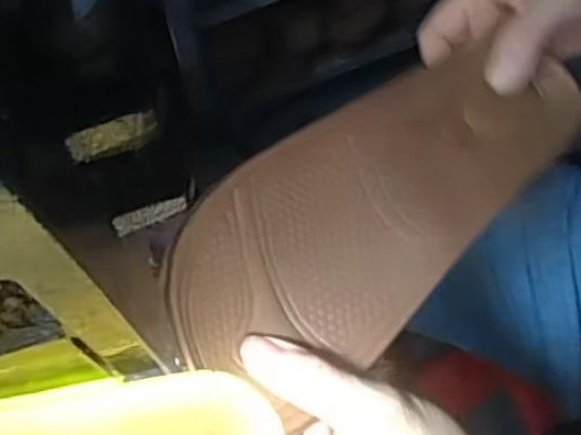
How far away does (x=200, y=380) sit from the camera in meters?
0.15

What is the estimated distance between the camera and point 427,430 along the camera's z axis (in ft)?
0.88

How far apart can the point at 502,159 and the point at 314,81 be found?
0.94 meters

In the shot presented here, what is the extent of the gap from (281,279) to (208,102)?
80.9 centimetres

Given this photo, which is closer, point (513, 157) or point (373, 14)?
point (513, 157)

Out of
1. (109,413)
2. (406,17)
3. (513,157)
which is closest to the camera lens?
(109,413)

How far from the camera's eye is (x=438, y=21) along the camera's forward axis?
40.7 cm

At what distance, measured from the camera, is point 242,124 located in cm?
125.5

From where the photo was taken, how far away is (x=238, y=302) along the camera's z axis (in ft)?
0.97

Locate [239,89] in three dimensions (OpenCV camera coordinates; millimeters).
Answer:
(-83, -209, 1191)

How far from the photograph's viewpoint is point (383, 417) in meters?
0.27

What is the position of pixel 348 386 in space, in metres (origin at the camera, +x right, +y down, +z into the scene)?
(0.021, 0.063, 0.273)

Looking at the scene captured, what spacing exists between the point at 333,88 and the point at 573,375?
2.797 feet

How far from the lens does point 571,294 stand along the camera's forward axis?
54.3 cm

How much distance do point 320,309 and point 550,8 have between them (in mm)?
199

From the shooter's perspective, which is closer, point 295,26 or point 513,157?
point 513,157

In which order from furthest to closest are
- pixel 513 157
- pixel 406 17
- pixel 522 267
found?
pixel 406 17 > pixel 522 267 > pixel 513 157

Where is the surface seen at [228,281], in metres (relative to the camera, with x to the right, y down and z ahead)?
(-0.025, 0.026, 0.299)

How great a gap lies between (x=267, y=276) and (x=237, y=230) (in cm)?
2.3

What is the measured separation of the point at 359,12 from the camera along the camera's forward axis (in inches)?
45.20

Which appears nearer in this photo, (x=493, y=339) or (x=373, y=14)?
(x=493, y=339)

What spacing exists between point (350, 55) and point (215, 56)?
0.28 metres

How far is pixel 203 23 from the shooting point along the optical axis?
0.99m
